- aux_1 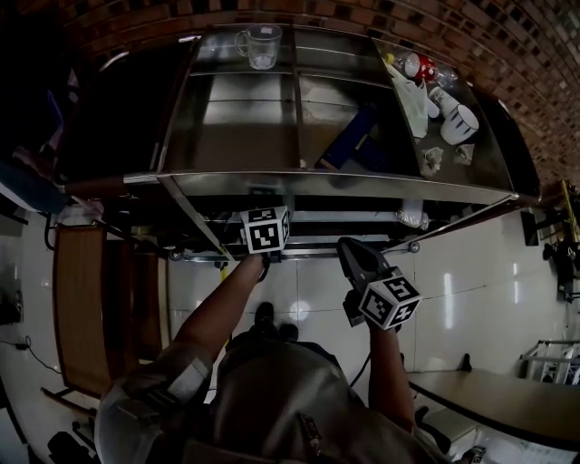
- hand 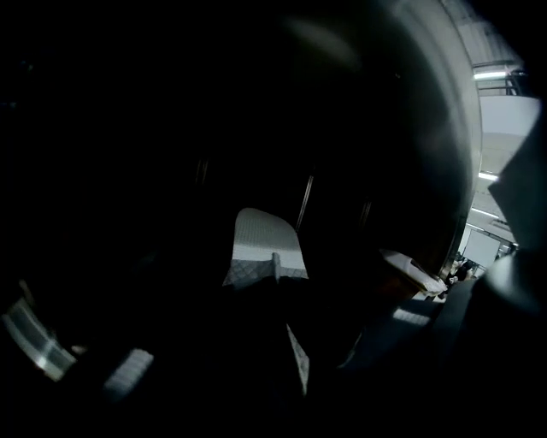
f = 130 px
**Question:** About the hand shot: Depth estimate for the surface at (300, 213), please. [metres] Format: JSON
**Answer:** {"result_m": 0.475}

